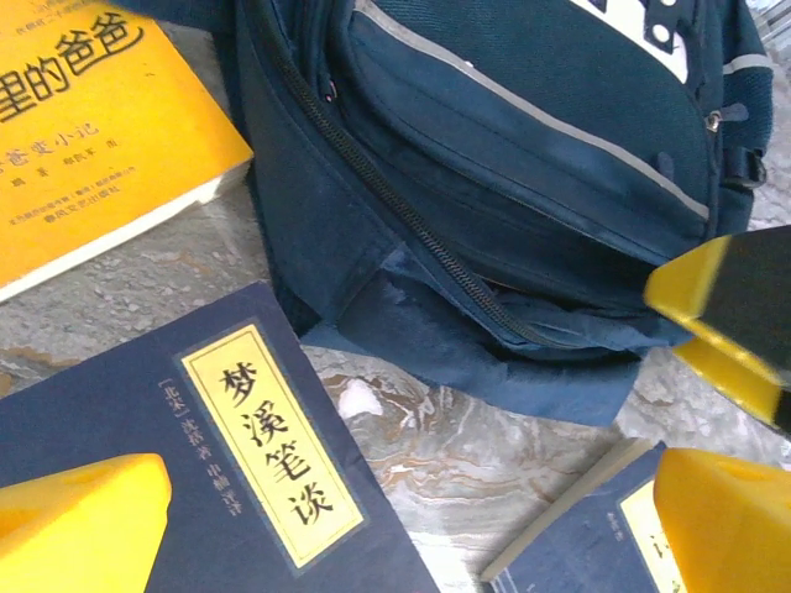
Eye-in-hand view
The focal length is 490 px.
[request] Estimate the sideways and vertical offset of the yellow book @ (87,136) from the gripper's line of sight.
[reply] 12.1 centimeters left, 4.6 centimeters up
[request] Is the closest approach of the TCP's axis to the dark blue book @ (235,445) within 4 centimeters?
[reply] No
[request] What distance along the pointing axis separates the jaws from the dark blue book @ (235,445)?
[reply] Approximately 6.9 centimeters
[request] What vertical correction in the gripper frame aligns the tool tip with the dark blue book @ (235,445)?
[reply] 5.8 centimeters down
